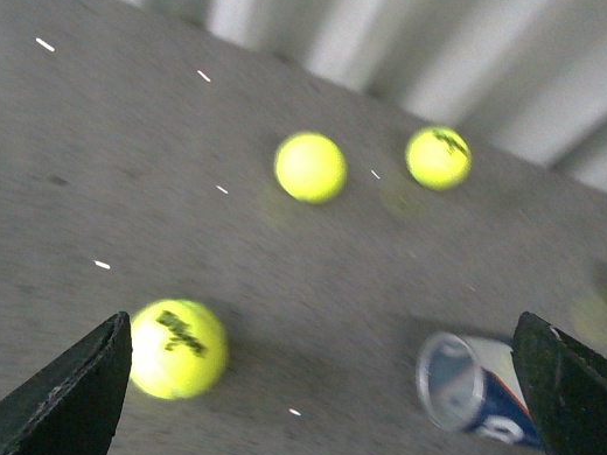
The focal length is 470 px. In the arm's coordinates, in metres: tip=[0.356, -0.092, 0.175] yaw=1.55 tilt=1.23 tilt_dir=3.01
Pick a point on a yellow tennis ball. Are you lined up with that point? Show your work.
Yellow tennis ball: pixel (311, 163)
Where the gripper would land, going straight down: below the image
Offset right in the image ~ 0.094 m
Offset up in the image ~ 0.297 m
Image right, in the arm's axes = (cos(yaw), sin(yaw)) = (cos(1.55), sin(1.55)) = (0.021, 1.000)
Image up, in the arm's axes = (-sin(yaw), cos(yaw)) = (-1.000, 0.021)
Move = offset right * image right + offset up * image up = 0.094 * (0.021, 1.000) + 0.297 * (-1.000, 0.021) = (-0.295, 0.100) m
Goal = tip + move = (0.356, -0.092) + (-0.295, 0.100) = (0.061, 0.008) m
Length of the move = sqrt((-0.295)**2 + 0.100**2) = 0.311 m
Lined up (within 0.02 m)? 0.311 >= 0.02, so no
